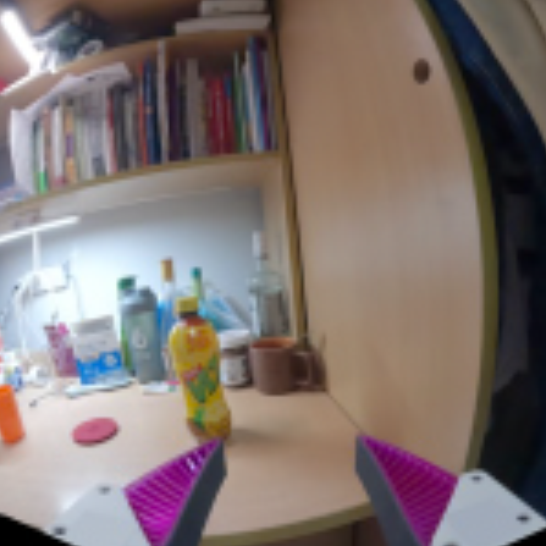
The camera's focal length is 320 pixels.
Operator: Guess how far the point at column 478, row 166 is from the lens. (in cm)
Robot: I'd estimate 20.5 centimeters.
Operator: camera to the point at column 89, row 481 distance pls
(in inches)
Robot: I'd estimate 11.8 inches.
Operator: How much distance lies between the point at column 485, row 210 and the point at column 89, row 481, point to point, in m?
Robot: Just about 0.529 meters.
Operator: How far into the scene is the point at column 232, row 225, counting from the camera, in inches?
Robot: The point at column 232, row 225 sits about 40.1 inches away.
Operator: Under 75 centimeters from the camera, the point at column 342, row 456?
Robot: Yep
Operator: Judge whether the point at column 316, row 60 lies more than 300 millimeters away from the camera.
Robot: Yep
